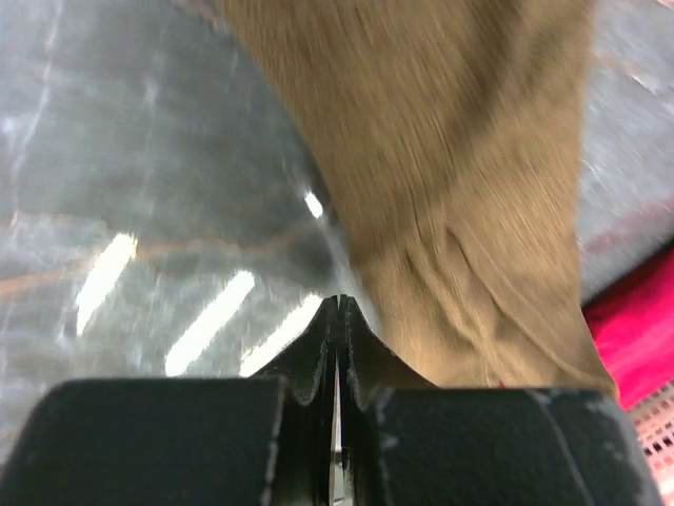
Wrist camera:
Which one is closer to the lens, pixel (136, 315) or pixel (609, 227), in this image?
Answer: pixel (136, 315)
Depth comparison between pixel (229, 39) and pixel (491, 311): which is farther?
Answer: pixel (491, 311)
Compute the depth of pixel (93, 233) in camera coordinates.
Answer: 0.104 m
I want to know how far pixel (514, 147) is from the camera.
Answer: 0.136 m
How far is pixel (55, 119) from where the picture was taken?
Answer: 0.083 m
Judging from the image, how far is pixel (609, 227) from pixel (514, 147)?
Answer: 0.103 m
